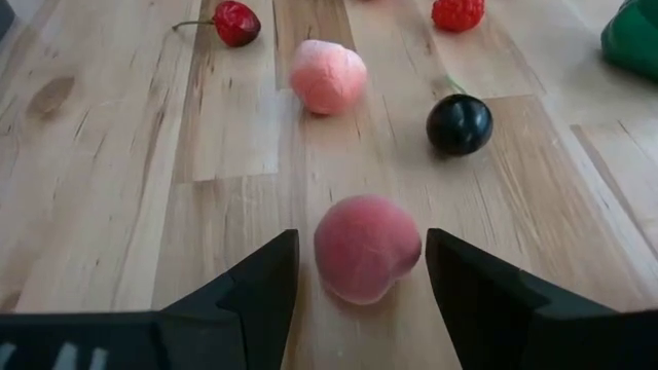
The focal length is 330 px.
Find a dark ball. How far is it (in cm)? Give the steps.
Location: (460, 122)
Endpoints: (428, 135), (490, 114)
Size in the image = sqrt((490 - 428)**2 + (135 - 114)**2) = 65 px
Real size ~ 2.5 cm
Depth = focal length * real size / size in the image = 330 * 2.5 / 65 = 12.7 cm
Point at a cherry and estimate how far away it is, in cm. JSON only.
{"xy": [235, 22], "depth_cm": 17.0}
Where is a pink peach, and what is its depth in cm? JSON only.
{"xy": [367, 248], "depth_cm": 9.8}
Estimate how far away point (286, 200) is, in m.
0.13
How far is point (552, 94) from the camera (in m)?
0.16
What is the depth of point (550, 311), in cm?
5.6
